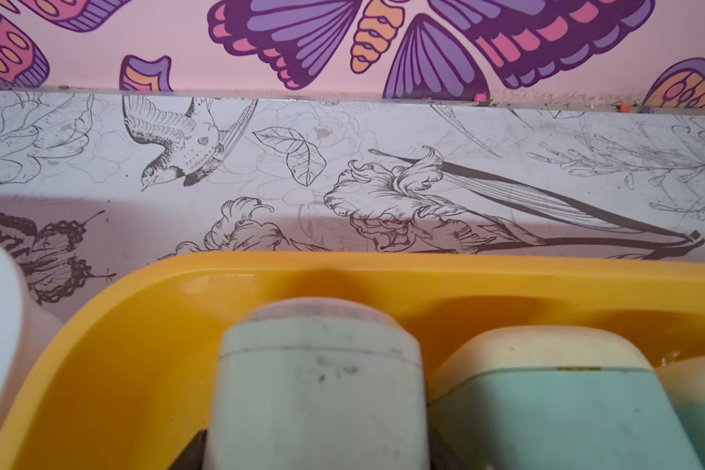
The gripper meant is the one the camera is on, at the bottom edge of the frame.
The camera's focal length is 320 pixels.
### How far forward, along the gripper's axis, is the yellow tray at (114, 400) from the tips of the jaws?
0.024 metres

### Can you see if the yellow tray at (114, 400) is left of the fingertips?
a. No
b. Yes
b

